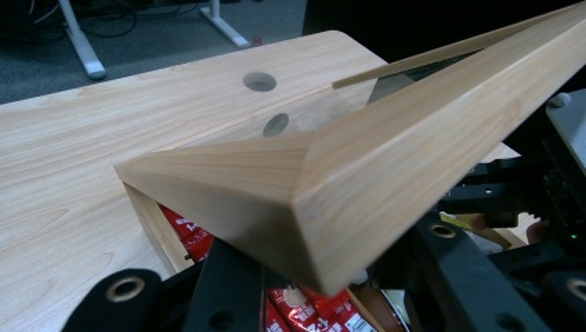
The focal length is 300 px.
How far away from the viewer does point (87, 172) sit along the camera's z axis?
0.301m

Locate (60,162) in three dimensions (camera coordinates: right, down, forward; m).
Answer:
(-0.237, -0.004, 0.303)

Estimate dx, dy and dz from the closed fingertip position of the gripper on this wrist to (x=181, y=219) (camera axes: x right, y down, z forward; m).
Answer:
(-0.093, 0.032, 0.111)

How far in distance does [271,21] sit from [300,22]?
0.689 ft

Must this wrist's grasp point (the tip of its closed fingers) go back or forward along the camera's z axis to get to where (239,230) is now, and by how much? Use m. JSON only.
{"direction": "back", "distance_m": 0.049}

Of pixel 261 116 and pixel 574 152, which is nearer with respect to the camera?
pixel 574 152

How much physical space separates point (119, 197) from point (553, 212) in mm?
335

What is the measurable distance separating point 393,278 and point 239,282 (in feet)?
0.147

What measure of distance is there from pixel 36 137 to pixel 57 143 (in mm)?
23

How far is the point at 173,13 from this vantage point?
1.908 meters

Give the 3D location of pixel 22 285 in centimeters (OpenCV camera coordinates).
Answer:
(-20.7, 9.1, 22.9)

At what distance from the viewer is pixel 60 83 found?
133.9cm

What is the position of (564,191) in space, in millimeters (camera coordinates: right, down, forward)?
(147, 14, 161)

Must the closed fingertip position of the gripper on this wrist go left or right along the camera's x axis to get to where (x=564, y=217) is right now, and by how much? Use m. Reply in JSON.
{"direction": "right", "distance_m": 0.131}

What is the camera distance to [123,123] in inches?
13.78

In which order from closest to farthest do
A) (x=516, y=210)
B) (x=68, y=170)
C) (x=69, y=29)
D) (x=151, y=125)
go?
(x=516, y=210) → (x=68, y=170) → (x=151, y=125) → (x=69, y=29)

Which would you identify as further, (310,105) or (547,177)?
(310,105)

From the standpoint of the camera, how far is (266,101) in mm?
420

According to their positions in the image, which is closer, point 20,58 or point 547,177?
point 547,177

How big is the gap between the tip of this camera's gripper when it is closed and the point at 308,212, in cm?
6.7

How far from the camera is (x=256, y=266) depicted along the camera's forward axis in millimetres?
67

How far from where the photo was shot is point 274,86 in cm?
44.5

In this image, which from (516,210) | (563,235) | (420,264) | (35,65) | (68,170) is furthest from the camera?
(35,65)

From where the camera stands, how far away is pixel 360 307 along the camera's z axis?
0.188 m

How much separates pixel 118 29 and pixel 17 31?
0.452 metres

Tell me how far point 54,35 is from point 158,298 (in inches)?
80.72

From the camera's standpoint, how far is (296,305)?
0.593ft
